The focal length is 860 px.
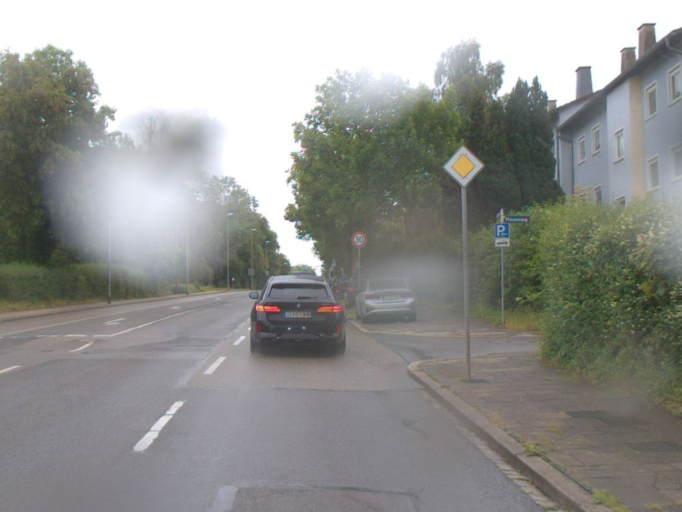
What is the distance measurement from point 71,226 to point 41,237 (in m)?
2.00

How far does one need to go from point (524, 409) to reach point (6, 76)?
4735 cm

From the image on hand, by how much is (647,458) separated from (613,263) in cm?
506

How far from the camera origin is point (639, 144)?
3473 cm

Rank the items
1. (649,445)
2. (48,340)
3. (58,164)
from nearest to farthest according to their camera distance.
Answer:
1. (649,445)
2. (48,340)
3. (58,164)

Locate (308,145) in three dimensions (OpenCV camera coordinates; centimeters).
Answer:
(-129, -413, 3397)

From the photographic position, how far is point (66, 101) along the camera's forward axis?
50.1m

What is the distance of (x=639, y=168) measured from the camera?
34.6m

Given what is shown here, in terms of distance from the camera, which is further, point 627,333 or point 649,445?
point 627,333

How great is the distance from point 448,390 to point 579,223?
3.52m

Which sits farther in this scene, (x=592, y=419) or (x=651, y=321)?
(x=651, y=321)

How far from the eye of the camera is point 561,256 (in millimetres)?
13750

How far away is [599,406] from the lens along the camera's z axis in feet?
30.0

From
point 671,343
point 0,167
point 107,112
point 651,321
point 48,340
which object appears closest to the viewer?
point 671,343

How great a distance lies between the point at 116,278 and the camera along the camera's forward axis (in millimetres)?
59513

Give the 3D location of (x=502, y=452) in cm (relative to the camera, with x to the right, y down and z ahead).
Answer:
(140, 162, 752)

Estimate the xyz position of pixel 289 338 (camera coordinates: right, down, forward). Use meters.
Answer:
(-0.96, 1.47, 15.91)

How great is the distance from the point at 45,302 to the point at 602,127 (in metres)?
28.7

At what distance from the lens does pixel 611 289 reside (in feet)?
37.8

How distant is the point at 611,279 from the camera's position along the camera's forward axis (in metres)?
11.7

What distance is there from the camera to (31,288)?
141 ft

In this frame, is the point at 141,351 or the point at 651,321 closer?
the point at 651,321

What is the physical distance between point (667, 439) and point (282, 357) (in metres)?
9.17
